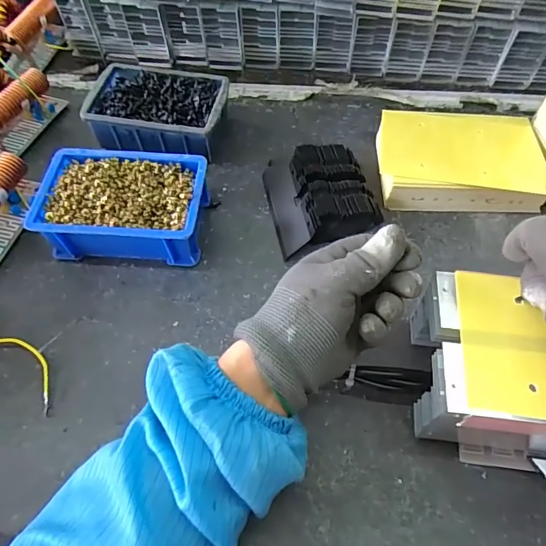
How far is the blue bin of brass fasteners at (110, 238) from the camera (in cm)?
41.5
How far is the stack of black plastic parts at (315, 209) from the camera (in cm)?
44.7
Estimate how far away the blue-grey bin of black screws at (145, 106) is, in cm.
49.0
